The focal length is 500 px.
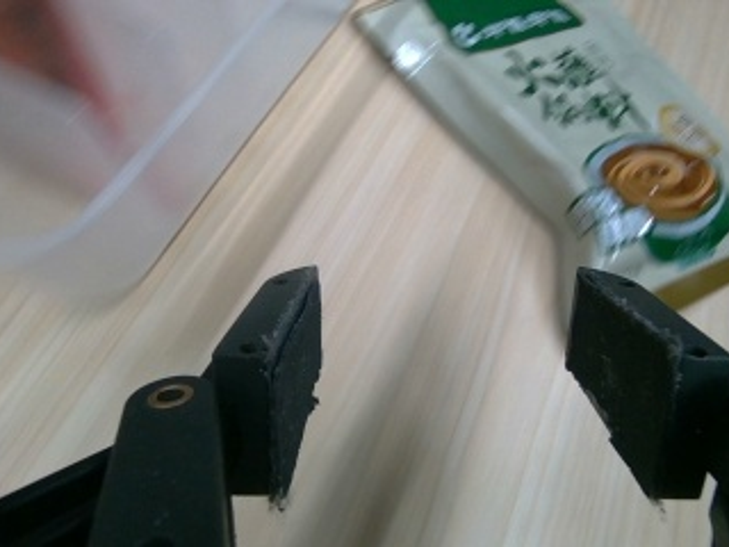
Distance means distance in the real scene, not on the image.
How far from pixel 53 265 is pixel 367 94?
12.7cm

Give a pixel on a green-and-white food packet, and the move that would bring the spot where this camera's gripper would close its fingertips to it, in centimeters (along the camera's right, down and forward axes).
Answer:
(591,126), offset (7.0, -6.5, 7.5)

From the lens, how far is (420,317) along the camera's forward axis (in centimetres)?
16.4

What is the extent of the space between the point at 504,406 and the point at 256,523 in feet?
0.263

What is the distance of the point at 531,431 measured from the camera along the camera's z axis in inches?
5.95

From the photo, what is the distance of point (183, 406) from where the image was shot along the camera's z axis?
0.216 feet

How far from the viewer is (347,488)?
0.468 feet

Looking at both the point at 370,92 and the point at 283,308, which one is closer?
the point at 283,308

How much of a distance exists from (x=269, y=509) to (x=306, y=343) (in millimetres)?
73

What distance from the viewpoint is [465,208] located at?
7.18 inches

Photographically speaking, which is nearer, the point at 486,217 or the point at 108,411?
the point at 108,411

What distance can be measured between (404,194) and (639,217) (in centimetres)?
8.2

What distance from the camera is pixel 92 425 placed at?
5.75 inches

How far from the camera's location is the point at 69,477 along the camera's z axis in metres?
0.065

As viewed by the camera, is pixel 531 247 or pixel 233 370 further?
pixel 531 247

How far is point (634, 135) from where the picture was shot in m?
0.187

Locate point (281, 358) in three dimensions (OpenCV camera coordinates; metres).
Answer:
(-0.012, 0.013, 0.075)

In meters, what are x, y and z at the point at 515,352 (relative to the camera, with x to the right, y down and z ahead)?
(0.051, 0.026, 0.161)
